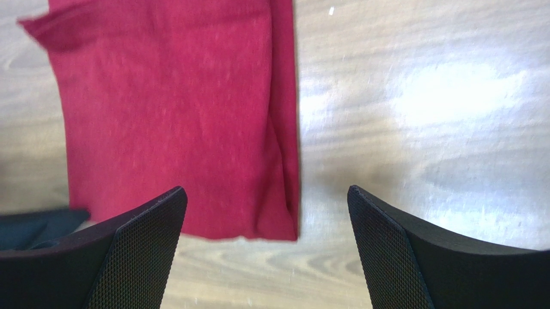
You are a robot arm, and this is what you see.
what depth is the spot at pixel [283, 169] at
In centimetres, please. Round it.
Somewhere near 22 centimetres.
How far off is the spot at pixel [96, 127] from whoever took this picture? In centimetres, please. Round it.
Somewhere near 28 centimetres.
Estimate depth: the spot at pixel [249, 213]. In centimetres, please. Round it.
Depth: 23 centimetres.
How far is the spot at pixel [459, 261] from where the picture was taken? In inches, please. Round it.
Around 2 inches.
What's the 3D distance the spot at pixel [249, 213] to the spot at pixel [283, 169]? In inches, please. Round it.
2 inches or so.
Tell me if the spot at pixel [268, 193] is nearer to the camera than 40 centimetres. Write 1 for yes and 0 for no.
1
